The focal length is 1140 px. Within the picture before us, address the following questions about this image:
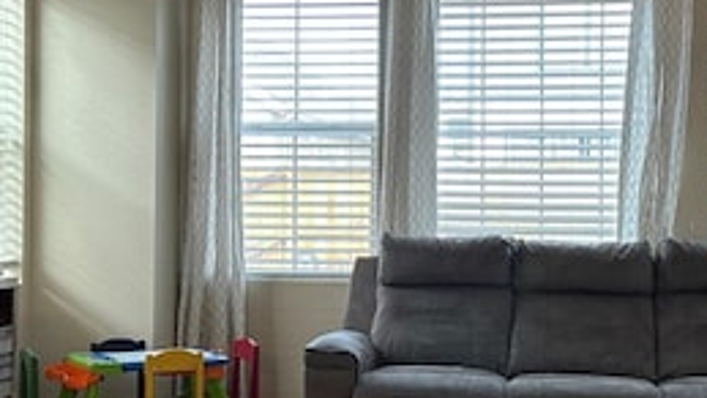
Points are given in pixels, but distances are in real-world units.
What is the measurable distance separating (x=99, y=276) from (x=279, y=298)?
0.86m

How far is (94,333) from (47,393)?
36cm

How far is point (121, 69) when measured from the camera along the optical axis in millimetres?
5242

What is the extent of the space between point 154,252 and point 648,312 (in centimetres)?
222

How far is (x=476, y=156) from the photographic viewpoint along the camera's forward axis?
5.40 meters

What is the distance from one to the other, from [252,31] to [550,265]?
74.7 inches

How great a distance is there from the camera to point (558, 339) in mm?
4713

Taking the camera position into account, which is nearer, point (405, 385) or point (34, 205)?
point (405, 385)

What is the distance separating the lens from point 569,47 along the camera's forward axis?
5.30m

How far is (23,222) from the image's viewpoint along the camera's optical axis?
17.2ft

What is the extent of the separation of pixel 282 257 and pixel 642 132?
71.6 inches

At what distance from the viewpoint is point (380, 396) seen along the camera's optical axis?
435 cm

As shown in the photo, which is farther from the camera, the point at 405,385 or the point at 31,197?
the point at 31,197

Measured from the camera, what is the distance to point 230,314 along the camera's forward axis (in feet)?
17.8

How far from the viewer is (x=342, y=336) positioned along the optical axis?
4.65 meters

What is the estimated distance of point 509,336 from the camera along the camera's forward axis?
4.79 meters

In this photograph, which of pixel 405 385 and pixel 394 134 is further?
pixel 394 134

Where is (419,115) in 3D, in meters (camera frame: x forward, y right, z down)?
(5.35, 0.31, -0.39)

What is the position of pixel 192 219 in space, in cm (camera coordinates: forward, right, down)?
(545, -77, 10)

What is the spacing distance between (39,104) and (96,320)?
3.39 ft

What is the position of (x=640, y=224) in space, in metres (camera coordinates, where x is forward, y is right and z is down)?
(5.06, 1.29, 0.12)
